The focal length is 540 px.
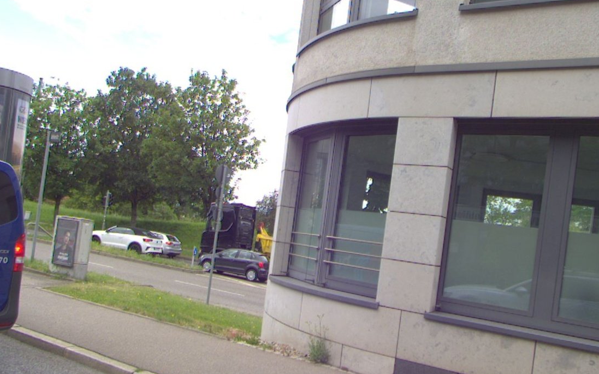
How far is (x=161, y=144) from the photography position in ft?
113

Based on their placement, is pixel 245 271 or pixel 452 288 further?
pixel 245 271

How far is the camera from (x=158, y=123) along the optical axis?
137 ft

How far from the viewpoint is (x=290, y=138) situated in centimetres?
780

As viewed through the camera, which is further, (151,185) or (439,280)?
(151,185)

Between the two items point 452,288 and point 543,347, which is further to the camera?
point 452,288

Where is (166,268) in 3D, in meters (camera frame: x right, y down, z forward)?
(-6.29, 3.72, 25.36)

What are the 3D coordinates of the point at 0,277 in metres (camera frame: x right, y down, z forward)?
(-2.63, 0.77, 4.72)

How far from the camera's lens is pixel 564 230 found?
5.16 metres

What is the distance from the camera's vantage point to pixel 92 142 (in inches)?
1680

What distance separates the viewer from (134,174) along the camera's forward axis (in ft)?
133

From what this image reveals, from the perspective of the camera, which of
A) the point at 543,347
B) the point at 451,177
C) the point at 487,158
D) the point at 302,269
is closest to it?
the point at 543,347

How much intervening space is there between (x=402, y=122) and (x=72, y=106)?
38.0 meters

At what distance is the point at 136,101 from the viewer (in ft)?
152

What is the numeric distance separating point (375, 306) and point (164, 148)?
28.3 m

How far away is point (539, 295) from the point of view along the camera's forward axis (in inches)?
203

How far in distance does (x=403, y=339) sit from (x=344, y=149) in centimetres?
237

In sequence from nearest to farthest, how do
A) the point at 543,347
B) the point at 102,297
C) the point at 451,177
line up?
the point at 543,347
the point at 451,177
the point at 102,297

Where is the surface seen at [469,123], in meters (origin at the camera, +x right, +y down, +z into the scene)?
(1.78, -0.63, 5.71)

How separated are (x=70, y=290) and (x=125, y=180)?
32628 mm

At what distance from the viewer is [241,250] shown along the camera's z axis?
27000 mm

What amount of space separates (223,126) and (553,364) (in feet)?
101

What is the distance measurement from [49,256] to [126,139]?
31407 mm
